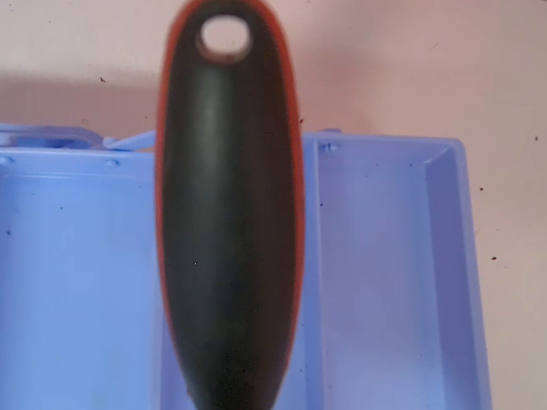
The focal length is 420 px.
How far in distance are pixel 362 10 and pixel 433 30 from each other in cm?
5.9

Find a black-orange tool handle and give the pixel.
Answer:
(229, 214)

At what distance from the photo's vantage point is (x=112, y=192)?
0.197 m

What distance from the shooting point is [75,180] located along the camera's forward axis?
0.195m

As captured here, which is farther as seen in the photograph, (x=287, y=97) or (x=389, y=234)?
(x=389, y=234)

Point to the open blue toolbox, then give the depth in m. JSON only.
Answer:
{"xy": [55, 337], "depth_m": 0.179}

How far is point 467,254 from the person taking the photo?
0.562 ft

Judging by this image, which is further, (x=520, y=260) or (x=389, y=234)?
(x=520, y=260)

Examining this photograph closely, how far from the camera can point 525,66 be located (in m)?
0.364

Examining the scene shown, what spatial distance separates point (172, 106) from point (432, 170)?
15.0 centimetres

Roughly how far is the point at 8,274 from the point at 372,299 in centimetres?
16.3

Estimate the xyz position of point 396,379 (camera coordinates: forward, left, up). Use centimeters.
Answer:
(17.4, -4.9, -6.7)

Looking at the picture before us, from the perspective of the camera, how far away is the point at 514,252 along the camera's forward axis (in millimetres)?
326

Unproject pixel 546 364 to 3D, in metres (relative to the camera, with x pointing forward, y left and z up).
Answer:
(0.311, -0.189, -0.106)

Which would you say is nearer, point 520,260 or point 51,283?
point 51,283

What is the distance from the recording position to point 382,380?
172 millimetres

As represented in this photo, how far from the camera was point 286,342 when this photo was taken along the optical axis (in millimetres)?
76

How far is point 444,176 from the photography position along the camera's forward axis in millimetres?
184

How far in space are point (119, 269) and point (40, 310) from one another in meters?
0.039
